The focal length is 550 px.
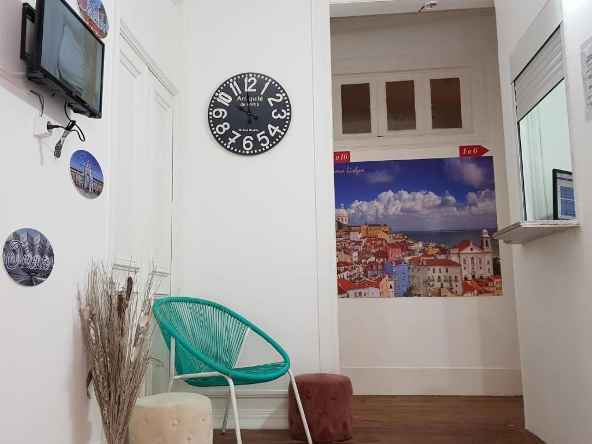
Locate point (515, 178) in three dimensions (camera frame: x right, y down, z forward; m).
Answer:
(1.30, -0.25, 3.23)

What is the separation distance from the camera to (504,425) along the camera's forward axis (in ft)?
10.8

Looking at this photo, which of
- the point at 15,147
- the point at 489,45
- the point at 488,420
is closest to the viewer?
the point at 15,147

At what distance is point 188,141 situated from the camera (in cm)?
360

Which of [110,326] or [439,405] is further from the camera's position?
[439,405]

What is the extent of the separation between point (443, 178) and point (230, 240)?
6.67 ft

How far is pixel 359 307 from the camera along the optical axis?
4.50 metres

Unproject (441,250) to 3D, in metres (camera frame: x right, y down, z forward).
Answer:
(1.20, 0.23, 4.53)

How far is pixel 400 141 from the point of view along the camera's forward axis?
4.64m

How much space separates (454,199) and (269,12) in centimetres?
212

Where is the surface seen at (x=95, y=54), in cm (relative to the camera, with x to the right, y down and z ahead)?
(-80, -67, 219)

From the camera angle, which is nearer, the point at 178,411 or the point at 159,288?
the point at 178,411

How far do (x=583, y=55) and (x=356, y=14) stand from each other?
6.15 ft

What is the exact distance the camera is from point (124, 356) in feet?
6.99

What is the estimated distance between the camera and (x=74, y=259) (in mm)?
2123

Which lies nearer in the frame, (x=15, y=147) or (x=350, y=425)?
(x=15, y=147)

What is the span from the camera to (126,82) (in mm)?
2771

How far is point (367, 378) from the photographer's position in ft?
14.4

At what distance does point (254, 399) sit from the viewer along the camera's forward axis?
10.9 feet

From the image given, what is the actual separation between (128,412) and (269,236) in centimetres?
155

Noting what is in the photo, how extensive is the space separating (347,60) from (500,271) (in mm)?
2202

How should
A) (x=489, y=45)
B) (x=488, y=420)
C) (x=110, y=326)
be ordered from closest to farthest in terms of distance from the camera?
(x=110, y=326) → (x=488, y=420) → (x=489, y=45)

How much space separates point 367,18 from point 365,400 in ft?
10.4
